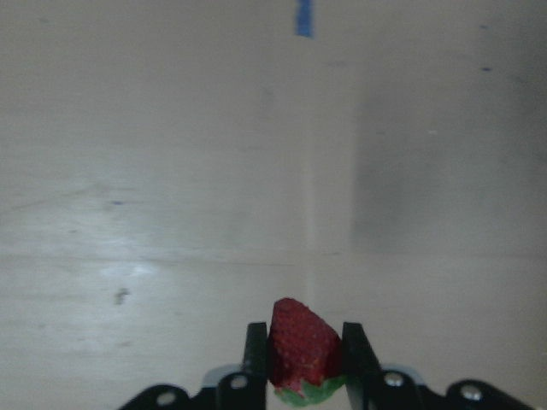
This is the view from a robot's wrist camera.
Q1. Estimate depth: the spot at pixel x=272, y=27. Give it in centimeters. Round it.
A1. Somewhere near 23 cm.

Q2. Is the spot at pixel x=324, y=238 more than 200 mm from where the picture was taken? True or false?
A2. True.

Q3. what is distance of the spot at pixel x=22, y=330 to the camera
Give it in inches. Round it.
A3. It's 10 in away.

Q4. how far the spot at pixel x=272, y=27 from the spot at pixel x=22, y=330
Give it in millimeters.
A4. That's roughly 251 mm.

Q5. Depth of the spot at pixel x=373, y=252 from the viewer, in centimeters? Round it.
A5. Estimated at 25 cm.

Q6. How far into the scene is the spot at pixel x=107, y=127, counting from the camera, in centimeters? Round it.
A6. It's 24 cm away.

